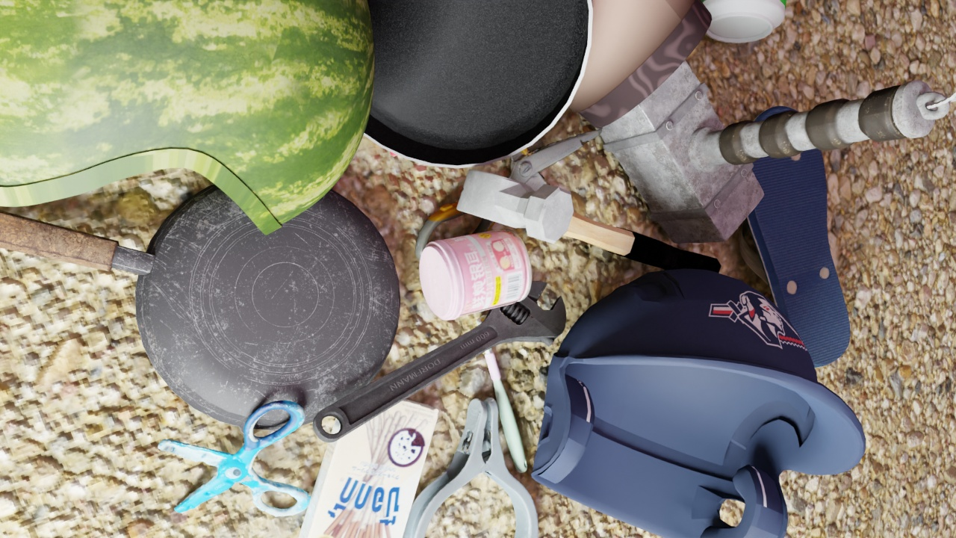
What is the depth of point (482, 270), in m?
0.548
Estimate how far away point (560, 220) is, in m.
0.606
